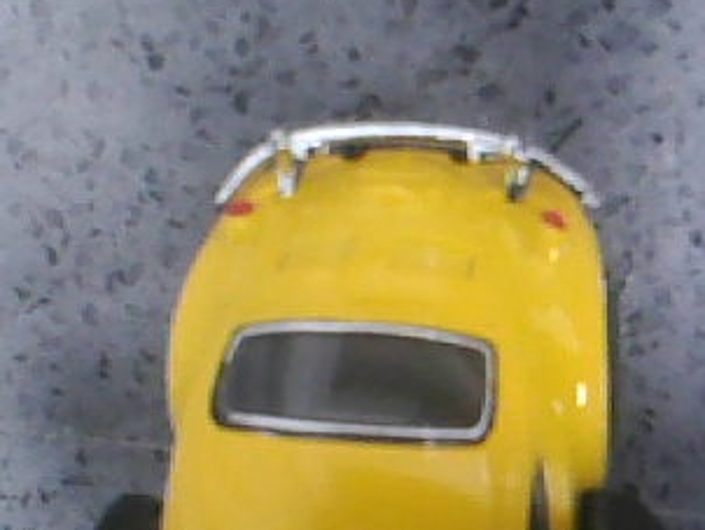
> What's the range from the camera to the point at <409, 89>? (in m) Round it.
0.13
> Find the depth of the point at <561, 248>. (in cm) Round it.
11
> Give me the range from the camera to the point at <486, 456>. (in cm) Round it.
9
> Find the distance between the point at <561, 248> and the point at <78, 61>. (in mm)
66
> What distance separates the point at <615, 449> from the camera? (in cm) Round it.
13
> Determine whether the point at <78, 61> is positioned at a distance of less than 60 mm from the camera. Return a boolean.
False
